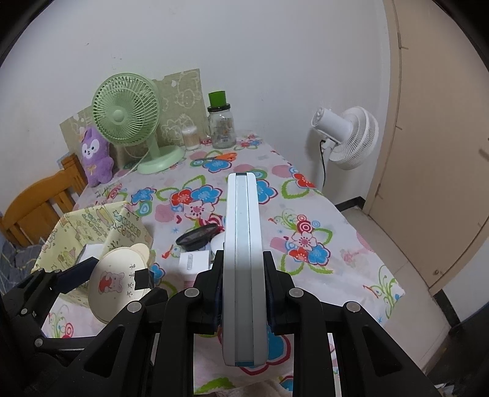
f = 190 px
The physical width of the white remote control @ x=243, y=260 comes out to 20 millimetres.
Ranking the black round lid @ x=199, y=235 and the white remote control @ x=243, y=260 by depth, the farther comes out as the black round lid.
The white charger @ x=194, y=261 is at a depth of 250 millimetres.
